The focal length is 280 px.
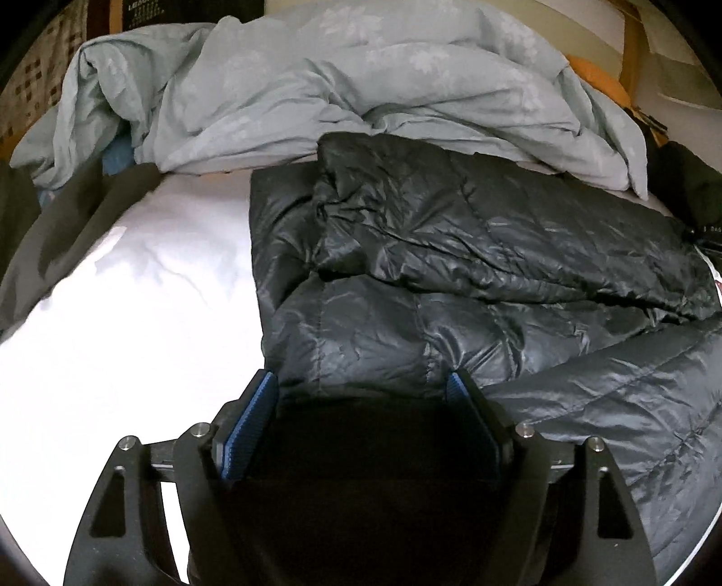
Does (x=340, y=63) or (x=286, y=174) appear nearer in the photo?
(x=286, y=174)

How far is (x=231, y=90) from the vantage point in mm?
277

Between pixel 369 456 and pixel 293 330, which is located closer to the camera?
pixel 369 456

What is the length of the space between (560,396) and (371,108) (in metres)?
0.40

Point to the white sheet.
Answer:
(112, 315)

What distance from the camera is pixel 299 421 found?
0.10 metres

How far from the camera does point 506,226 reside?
0.14 metres

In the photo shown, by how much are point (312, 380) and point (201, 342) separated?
0.07m

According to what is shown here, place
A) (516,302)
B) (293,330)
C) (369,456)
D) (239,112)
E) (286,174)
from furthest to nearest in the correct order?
(239,112), (286,174), (516,302), (293,330), (369,456)

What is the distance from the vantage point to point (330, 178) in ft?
0.49

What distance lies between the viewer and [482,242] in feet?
0.44

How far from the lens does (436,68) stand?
261 millimetres

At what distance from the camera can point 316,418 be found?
0.333ft

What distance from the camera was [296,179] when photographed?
15.8cm

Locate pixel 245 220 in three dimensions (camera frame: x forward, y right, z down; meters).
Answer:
(0.199, -0.089, -0.063)

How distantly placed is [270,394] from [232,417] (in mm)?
24

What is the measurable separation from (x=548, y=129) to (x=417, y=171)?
1.115ft

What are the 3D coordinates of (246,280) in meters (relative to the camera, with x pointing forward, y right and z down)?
(0.159, -0.069, -0.012)
